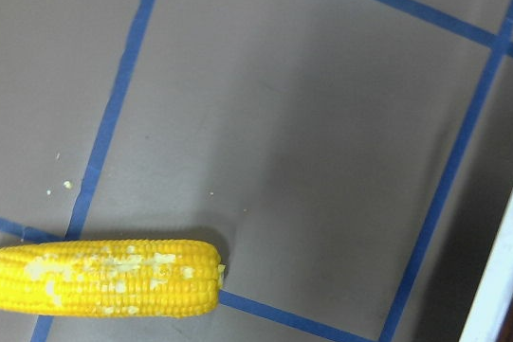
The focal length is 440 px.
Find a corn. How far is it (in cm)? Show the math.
Location: (99, 278)
Opposite edges: (90, 241), (90, 316)
Size in pixels = 316 - 241 = 75 px
Actual size ≈ 4.8 cm
Distance = focal length * actual size / size in pixels = 440 * 4.8 / 75 = 28.2 cm
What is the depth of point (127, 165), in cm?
30.6
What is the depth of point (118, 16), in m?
0.29
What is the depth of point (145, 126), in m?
0.30
